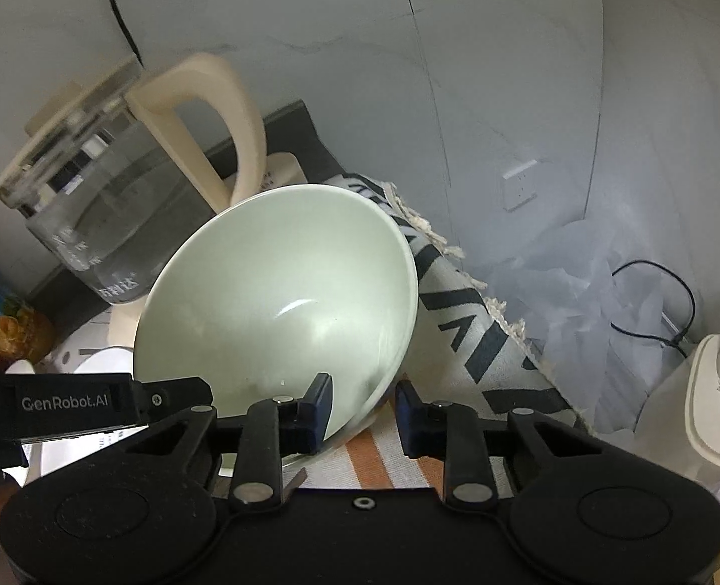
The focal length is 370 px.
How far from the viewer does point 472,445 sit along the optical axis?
0.073 m

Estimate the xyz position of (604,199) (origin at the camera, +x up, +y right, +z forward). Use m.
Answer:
(0.217, 0.565, 0.711)

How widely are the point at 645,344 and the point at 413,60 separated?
68.5 cm

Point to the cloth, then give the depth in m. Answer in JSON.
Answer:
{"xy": [479, 326], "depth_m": 0.212}

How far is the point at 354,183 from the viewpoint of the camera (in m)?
0.329

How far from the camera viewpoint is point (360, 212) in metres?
0.170

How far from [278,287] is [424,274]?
0.325 feet

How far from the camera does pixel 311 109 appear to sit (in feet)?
1.310

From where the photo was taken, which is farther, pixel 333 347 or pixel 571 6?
pixel 571 6

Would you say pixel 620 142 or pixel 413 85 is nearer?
pixel 413 85

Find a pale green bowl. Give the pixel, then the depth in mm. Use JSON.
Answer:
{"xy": [278, 290], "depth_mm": 209}

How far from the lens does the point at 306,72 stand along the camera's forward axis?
14.29 inches

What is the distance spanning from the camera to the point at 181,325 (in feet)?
0.612

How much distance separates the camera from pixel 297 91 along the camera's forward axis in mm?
376

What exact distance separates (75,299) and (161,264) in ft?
0.819

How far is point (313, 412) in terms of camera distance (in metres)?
0.103

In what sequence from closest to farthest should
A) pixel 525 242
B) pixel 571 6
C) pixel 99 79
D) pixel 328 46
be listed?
pixel 99 79 < pixel 328 46 < pixel 571 6 < pixel 525 242

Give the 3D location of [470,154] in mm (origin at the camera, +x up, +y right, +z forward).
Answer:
(220, 175, 547)

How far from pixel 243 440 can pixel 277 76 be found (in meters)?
0.394

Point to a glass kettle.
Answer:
[103,205]
